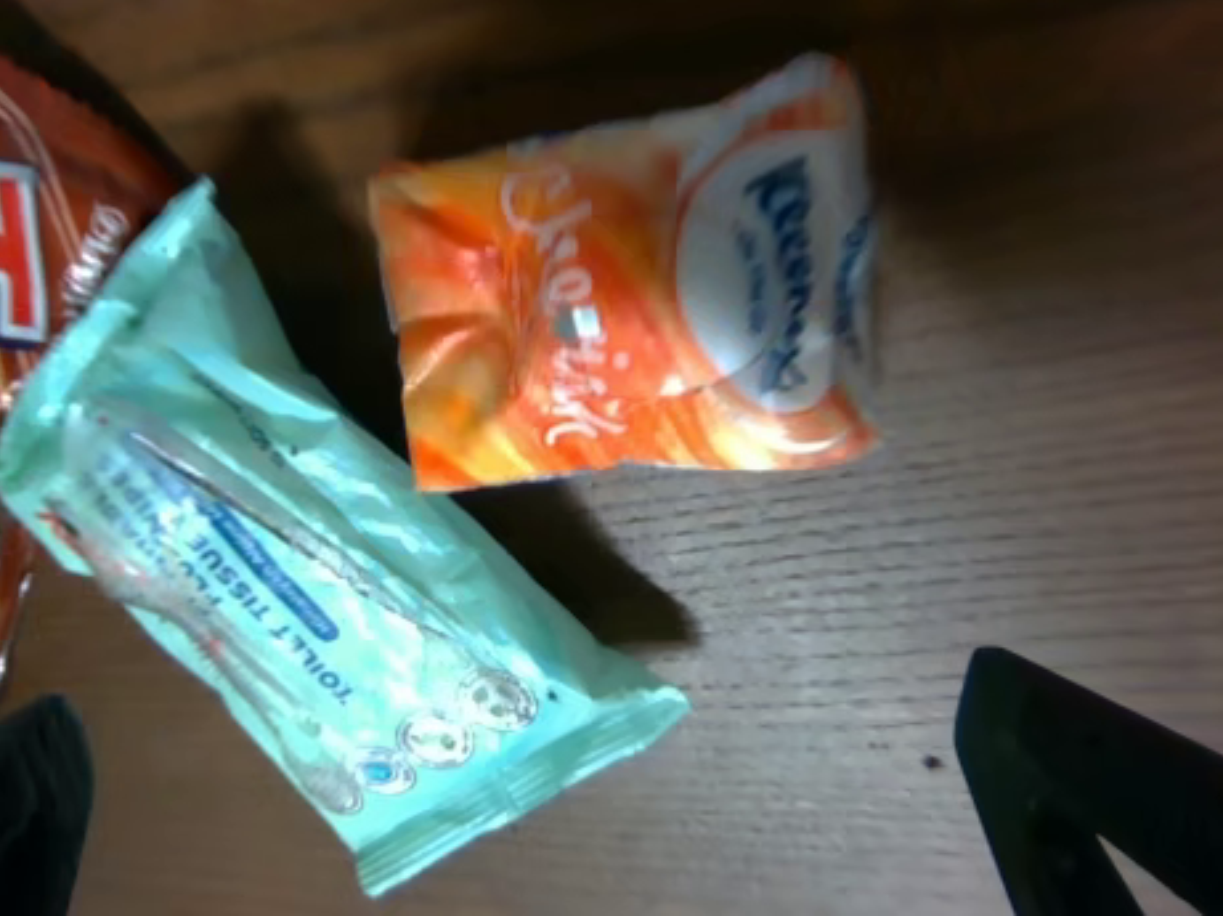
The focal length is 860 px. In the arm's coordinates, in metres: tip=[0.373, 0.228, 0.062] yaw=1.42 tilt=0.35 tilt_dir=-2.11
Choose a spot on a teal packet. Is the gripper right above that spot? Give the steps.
Teal packet: pixel (433, 702)
Going straight down, the gripper lands at: (625, 512)
Gap right in the image: about -0.027 m
Gap up in the image: about -0.029 m
Image right, in the arm's axes = (cos(yaw), sin(yaw)) = (cos(1.42), sin(1.42)) = (0.150, 0.989)
Image up, in the arm's axes = (-sin(yaw), cos(yaw)) = (-0.989, 0.150)
Move = gap right * image right + gap up * image up = -0.027 * (0.150, 0.989) + (-0.029) * (-0.989, 0.150) = (0.025, -0.031) m
Target = tip + move = (0.373, 0.228) + (0.025, -0.031) = (0.398, 0.197) m
Length of the move = sqrt(0.025^2 + (-0.031)^2) = 0.040 m
Lined up (within 0.02 m)? 0.040 >= 0.02, so no
